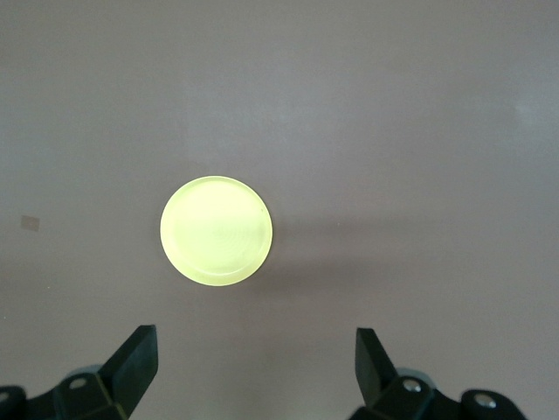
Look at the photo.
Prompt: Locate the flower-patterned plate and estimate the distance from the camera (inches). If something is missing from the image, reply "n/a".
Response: n/a

